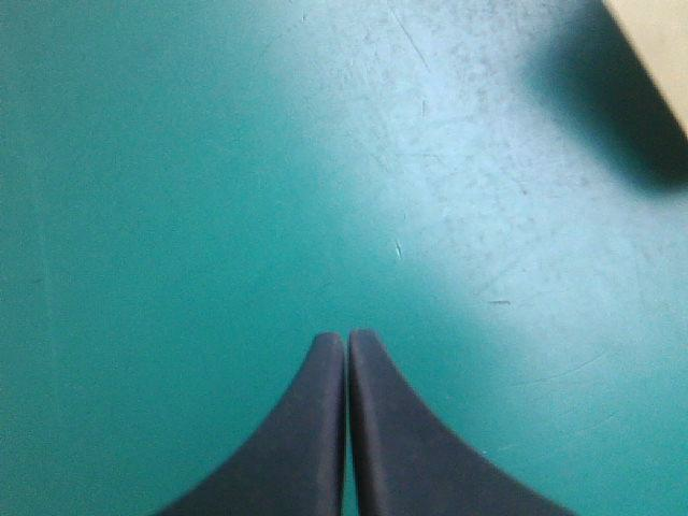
| 3D distance between the spot at pixel (242, 83) and the spot at pixel (513, 226) | 15.0 cm. |
| measured depth of the spot at pixel (353, 123) | 25.9 cm. |
| spatial distance the spot at pixel (382, 213) to the spot at pixel (306, 478) | 19.3 cm. |
| distant one of the spot at pixel (306, 478), the spot at pixel (242, 83) | The spot at pixel (242, 83). |
| measured depth of the spot at pixel (382, 213) | 25.3 cm. |
